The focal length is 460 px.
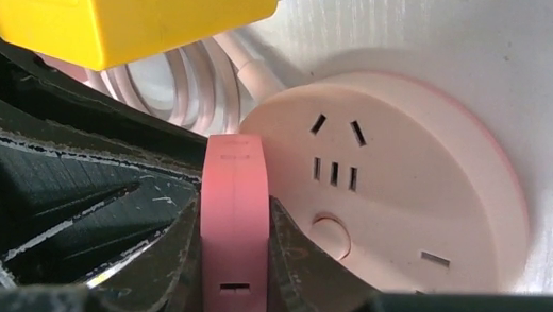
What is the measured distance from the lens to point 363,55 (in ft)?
0.51

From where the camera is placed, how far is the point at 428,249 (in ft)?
0.43

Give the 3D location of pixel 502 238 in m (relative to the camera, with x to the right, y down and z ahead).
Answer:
(0.059, 0.022, 0.126)

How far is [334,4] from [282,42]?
28 millimetres

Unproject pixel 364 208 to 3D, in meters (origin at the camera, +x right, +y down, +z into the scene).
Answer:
(0.026, 0.016, 0.142)

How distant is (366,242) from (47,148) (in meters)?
0.10

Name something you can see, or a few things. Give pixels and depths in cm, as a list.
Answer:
- darker pink flat plug [236,168]: 12.3 cm
- pale pink round socket [406,200]: 13.3 cm

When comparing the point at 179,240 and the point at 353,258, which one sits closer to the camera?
the point at 179,240

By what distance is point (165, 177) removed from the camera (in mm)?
153

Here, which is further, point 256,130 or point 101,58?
point 256,130

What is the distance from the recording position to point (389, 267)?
142 mm

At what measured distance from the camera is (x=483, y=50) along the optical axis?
0.13 meters

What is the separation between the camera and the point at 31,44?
0.371 feet

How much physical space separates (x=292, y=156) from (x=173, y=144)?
0.148 feet

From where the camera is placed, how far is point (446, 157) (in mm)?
123

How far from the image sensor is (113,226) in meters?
0.16

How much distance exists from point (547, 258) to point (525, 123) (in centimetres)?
4.5

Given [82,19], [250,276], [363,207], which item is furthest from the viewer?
[363,207]
